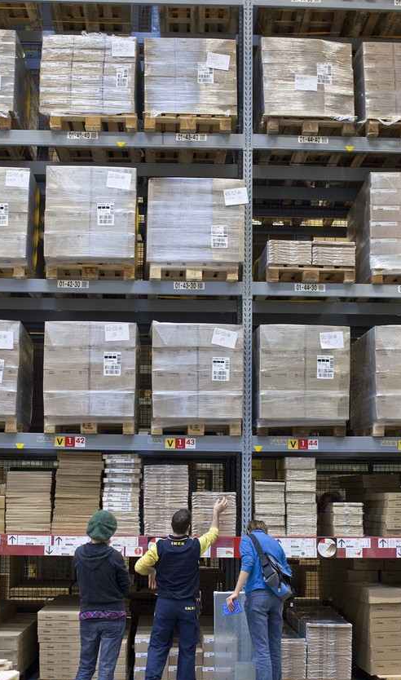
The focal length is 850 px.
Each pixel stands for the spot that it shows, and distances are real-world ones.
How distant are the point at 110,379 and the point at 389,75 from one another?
4.20m

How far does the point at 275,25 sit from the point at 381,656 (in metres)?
6.76

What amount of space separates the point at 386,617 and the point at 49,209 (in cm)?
508

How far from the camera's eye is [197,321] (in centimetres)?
1007

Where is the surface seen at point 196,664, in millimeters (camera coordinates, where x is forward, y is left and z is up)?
(7931, 34, -3027)

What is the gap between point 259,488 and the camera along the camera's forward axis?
26.7ft

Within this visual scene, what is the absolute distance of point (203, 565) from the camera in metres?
10.1

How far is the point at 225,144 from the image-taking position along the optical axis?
8.76 meters

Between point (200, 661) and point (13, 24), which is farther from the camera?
point (13, 24)

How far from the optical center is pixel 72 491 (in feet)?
27.0

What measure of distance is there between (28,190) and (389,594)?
17.1 feet

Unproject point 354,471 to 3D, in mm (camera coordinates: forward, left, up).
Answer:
(10756, -1954, -1665)

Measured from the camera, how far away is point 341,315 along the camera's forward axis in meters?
10.4

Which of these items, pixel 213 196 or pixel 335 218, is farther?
pixel 335 218

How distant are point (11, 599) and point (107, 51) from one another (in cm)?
612

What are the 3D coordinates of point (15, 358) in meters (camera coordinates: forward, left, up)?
(8.09, 1.75, -0.17)

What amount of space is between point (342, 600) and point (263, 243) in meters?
4.31

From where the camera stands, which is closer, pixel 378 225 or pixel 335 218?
pixel 378 225

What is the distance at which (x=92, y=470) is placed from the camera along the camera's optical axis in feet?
27.2

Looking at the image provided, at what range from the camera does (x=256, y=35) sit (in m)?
9.64

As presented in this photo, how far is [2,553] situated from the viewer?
8.04 metres
